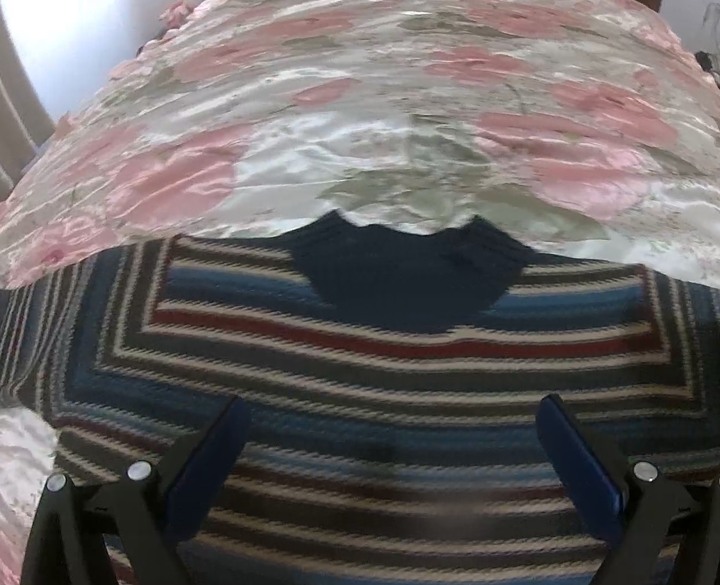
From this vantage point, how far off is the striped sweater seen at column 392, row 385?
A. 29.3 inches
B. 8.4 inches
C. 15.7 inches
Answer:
B
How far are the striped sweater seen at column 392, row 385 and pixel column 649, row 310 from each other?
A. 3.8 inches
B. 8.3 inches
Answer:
B
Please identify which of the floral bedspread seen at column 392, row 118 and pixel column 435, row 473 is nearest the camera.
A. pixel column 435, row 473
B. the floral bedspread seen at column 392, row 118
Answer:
A
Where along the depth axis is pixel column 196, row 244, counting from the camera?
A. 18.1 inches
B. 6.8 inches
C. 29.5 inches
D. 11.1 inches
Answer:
D
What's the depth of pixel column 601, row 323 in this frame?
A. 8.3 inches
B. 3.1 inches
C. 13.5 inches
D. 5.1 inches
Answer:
A
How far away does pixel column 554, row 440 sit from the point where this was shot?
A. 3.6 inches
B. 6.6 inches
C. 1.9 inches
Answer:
A
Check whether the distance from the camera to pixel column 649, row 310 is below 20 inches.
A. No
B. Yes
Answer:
B
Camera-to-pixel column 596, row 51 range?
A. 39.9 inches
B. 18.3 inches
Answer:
B
